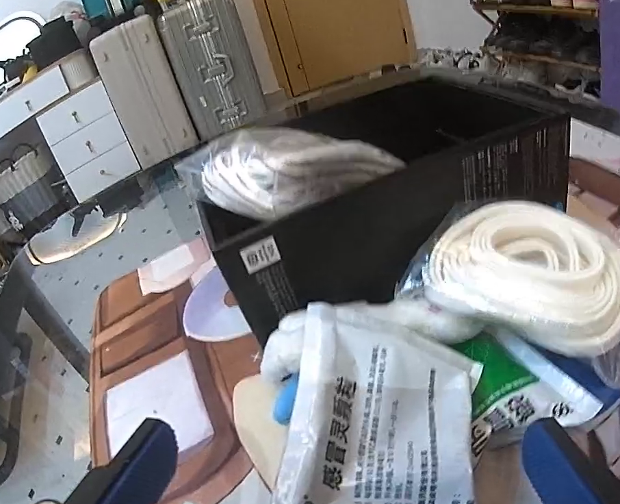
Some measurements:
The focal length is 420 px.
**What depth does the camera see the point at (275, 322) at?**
That's 6.2 in.

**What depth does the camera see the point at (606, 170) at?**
That's 9.9 in.

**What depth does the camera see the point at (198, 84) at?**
That's 67.7 in.

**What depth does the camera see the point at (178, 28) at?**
That's 61.7 in.

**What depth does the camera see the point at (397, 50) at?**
That's 97.3 in.

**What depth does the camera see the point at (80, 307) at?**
That's 12.0 in.

